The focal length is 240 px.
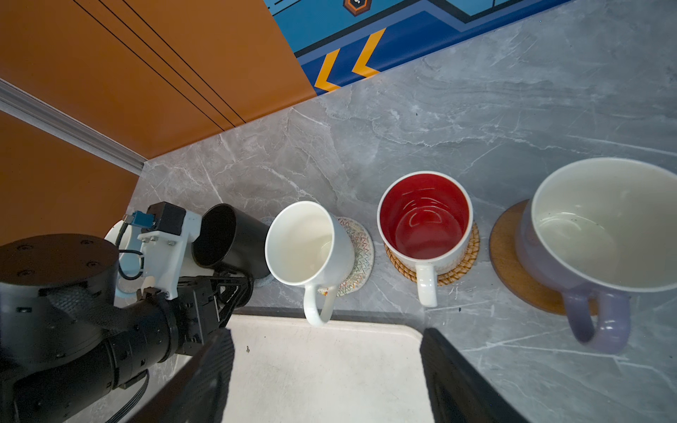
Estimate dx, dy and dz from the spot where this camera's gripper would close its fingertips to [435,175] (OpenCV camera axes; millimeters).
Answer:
(104, -77, 137)

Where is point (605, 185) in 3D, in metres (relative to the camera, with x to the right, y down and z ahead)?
(0.211, -0.014, 0.181)

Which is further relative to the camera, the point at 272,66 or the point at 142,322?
the point at 272,66

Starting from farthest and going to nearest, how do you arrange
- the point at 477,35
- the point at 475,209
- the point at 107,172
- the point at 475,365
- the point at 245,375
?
1. the point at 107,172
2. the point at 477,35
3. the point at 245,375
4. the point at 475,209
5. the point at 475,365

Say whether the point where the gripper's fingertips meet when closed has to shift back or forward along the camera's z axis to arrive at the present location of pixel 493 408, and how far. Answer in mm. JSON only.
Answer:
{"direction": "back", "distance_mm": 36}

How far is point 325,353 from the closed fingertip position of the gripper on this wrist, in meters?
0.23

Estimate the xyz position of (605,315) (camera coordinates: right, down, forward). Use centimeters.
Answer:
(17.6, 6.6, 15.2)

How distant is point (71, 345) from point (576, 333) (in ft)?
1.15

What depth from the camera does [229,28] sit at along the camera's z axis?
0.41 meters

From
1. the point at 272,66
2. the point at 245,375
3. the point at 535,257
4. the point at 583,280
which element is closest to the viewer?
the point at 583,280

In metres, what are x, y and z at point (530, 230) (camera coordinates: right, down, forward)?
(0.152, 0.018, 0.181)

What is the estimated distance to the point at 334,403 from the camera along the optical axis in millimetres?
268

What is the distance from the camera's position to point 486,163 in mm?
299

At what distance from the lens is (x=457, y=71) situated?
1.206 feet

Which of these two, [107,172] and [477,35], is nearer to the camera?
[477,35]

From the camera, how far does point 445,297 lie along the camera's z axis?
0.869 ft

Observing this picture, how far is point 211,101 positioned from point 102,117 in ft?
1.00

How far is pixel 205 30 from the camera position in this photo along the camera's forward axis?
0.41 meters

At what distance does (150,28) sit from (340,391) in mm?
597

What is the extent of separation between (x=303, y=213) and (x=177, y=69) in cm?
43.2

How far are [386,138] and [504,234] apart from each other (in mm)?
203

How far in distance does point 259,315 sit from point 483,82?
458 millimetres

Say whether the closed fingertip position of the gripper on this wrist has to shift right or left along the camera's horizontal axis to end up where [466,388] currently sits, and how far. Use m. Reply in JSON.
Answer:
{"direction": "right", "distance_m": 0.038}

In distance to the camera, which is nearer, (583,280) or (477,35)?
(583,280)

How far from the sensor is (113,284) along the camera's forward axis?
0.17 meters

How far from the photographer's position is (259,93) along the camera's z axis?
51.7 cm

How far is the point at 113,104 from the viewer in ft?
1.83
